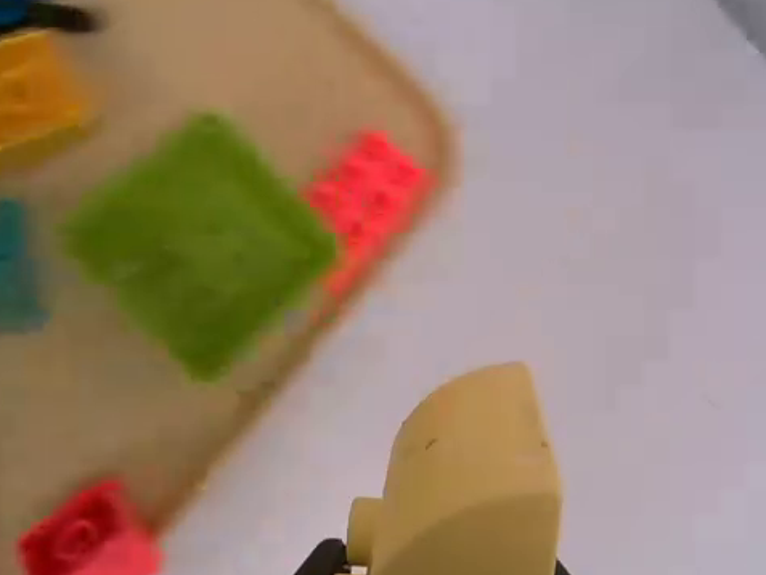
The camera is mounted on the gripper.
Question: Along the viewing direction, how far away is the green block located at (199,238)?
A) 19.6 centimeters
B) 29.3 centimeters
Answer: A) 19.6 centimeters

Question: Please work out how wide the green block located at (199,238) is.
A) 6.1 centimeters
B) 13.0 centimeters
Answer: A) 6.1 centimeters

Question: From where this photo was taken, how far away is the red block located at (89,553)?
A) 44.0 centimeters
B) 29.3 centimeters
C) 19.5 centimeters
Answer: C) 19.5 centimeters

